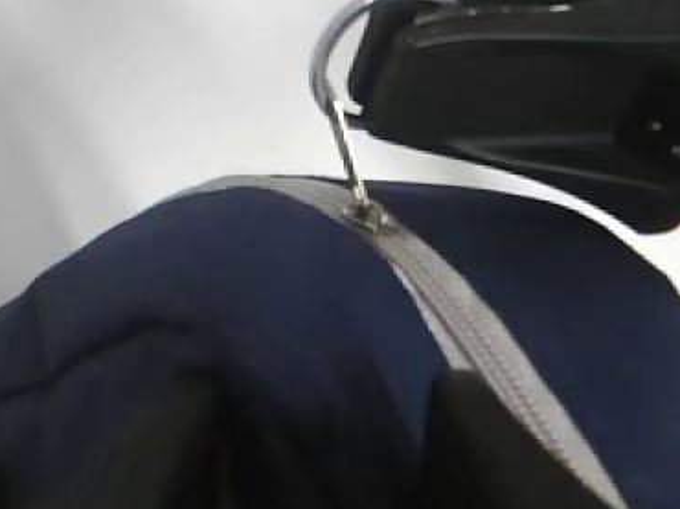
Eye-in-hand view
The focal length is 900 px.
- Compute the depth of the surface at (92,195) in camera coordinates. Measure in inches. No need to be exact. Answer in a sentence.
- The range from the camera to the surface at (92,195) is 13 inches.
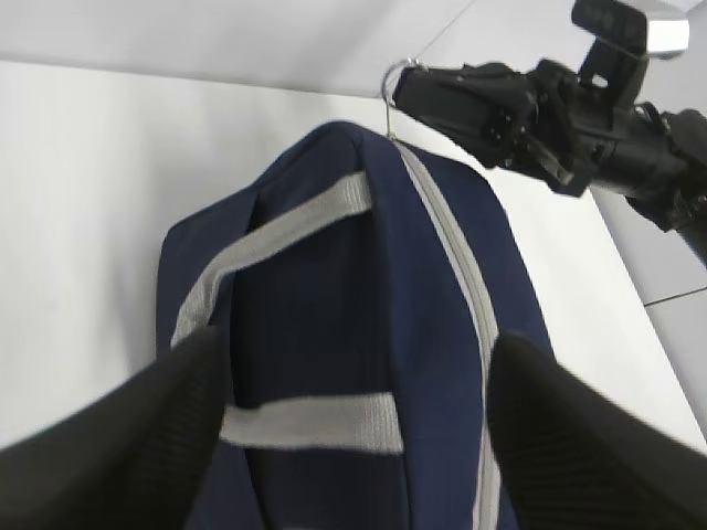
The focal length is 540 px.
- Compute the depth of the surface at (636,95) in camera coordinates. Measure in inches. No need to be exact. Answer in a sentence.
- The range from the camera to the surface at (636,95) is 13 inches.
